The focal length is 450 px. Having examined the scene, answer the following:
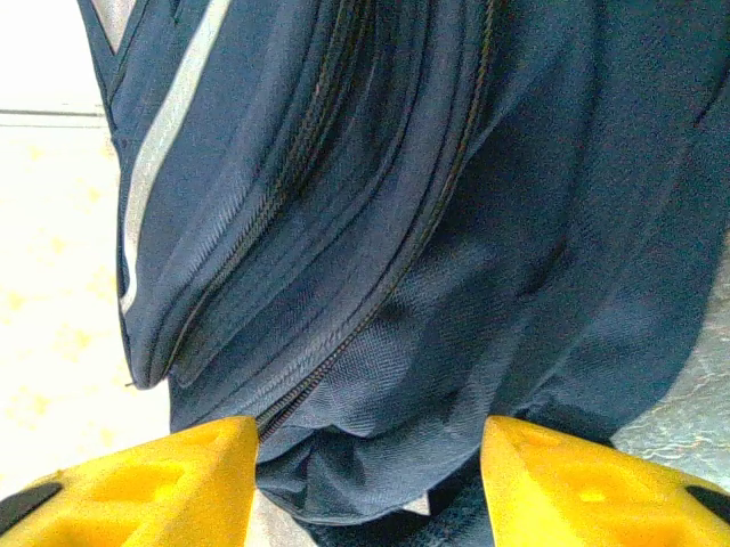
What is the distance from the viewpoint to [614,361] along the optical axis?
0.125 metres

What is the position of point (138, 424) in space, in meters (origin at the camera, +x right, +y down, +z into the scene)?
(-0.334, 0.224, 0.640)

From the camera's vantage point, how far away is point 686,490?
0.062m

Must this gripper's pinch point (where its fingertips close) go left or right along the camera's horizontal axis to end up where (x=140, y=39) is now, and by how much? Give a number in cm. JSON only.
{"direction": "left", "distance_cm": 13.1}

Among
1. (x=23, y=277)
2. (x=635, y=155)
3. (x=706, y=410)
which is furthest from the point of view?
(x=23, y=277)

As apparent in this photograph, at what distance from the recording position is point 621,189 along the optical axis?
0.362 ft

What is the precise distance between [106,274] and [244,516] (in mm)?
692

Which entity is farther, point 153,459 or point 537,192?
point 537,192

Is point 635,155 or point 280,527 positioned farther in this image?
point 280,527

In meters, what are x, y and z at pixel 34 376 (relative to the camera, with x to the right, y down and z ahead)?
(-0.443, 0.142, 0.584)

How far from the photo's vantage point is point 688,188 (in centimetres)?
11.2

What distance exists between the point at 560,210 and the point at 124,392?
27.16 inches

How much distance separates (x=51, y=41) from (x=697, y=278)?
0.700m

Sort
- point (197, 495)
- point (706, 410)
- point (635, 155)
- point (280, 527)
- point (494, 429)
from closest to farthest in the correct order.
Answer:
point (197, 495), point (494, 429), point (635, 155), point (706, 410), point (280, 527)

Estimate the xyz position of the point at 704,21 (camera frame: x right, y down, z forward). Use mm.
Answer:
(75, -56, 100)

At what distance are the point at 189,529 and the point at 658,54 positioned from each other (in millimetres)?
132

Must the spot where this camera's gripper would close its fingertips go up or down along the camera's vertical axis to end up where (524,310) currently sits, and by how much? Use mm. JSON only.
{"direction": "up", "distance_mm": 24}

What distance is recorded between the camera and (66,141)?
2.225ft

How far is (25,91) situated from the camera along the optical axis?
2.016ft

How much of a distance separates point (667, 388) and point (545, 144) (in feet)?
0.281

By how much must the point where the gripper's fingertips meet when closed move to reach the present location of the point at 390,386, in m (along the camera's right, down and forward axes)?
(0.005, -0.003, 0.030)

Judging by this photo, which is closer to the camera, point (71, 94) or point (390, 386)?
point (390, 386)

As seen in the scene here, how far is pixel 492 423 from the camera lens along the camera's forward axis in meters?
0.086

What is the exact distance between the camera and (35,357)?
0.590 metres

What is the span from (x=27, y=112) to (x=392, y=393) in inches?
29.99

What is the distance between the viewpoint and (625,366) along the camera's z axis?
0.126 m

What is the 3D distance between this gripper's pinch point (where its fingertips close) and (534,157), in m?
0.079
